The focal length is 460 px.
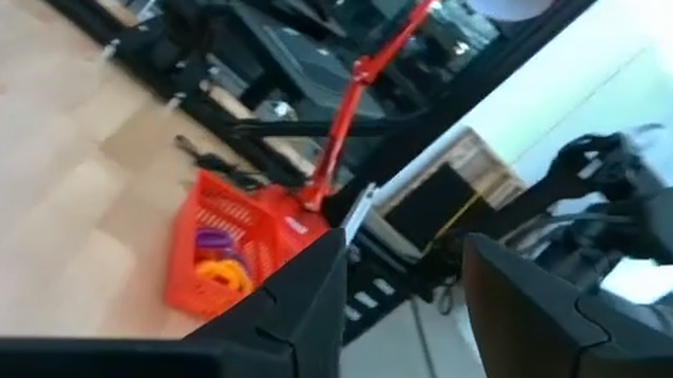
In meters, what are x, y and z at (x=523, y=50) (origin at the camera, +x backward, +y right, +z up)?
(-0.710, 0.299, 0.222)

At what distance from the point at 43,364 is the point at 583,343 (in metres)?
0.06

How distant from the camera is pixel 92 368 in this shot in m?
0.04

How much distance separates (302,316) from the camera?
0.217ft

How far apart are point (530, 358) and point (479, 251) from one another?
0.03 meters

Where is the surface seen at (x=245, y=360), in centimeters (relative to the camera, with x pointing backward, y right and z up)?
(-4.3, -0.8, -1.6)

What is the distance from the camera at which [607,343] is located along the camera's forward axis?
58mm

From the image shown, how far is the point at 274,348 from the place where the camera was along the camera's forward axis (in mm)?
57

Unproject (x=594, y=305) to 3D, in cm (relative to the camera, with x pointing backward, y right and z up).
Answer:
(-6.8, 3.9, -1.8)

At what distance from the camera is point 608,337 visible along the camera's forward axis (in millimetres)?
60

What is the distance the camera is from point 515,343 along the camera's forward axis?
0.08 metres

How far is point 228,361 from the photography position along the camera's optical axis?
3.8cm

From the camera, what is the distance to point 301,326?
0.209ft

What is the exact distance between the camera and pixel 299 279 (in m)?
0.08

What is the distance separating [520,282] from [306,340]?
0.125ft
